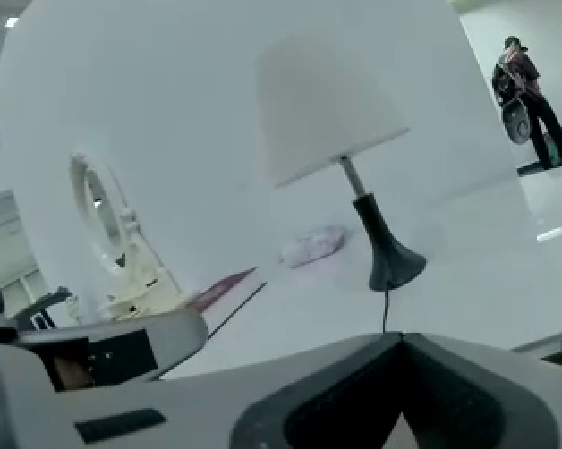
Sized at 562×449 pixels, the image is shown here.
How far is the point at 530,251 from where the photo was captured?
23.3 cm

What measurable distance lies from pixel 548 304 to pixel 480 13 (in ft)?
11.98

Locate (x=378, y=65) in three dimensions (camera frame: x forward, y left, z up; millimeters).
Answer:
(581, -214, 400)

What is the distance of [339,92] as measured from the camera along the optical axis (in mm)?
290

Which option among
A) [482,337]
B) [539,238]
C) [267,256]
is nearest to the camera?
[482,337]

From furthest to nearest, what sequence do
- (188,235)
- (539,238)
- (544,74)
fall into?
(544,74), (188,235), (539,238)

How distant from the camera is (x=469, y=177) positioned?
54.4cm

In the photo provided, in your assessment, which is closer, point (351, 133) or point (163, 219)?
point (351, 133)

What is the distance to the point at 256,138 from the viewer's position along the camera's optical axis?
0.83 meters

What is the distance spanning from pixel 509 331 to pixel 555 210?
258 millimetres

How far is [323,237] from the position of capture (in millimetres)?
701

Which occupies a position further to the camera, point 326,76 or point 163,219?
point 163,219

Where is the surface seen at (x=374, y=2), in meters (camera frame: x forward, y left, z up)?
(0.533, -0.184, 0.560)

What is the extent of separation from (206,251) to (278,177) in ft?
2.67

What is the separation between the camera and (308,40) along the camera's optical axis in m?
0.30

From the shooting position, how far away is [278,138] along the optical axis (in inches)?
13.62

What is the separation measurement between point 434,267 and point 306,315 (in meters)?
0.22

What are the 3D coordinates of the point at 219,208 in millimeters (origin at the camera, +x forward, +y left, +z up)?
(997, 214, 54)

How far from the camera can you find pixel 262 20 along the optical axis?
706mm

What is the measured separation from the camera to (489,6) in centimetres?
189.8

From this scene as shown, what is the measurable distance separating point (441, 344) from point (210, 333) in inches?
23.01

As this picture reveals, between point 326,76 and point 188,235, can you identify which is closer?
point 326,76

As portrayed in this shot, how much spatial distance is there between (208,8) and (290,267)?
857 mm
